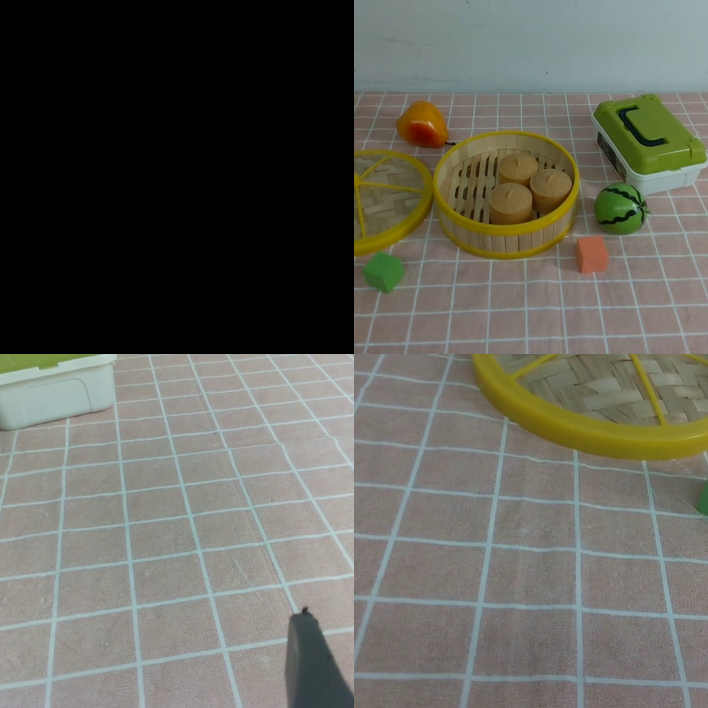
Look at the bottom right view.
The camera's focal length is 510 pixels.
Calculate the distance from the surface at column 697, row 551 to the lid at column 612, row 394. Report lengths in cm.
14 centimeters
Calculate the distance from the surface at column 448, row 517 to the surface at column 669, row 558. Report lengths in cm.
13 centimeters
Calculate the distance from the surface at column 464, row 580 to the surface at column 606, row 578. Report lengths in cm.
7 centimeters
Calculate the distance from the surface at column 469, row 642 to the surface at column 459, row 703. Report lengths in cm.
3 centimeters
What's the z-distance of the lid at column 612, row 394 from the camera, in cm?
36 centimeters
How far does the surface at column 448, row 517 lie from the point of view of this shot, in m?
0.30 meters
